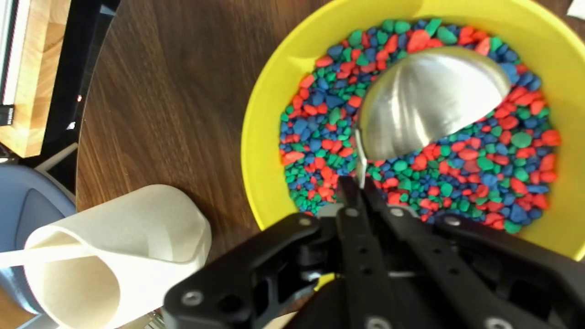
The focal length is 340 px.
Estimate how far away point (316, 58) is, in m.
0.191
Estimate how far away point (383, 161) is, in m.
0.203
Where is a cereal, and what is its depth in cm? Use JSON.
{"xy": [457, 168], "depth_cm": 18.9}
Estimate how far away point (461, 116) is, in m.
0.127
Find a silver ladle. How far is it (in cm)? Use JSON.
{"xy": [431, 98], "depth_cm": 12.8}
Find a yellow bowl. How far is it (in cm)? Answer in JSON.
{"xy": [263, 151], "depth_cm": 20.3}
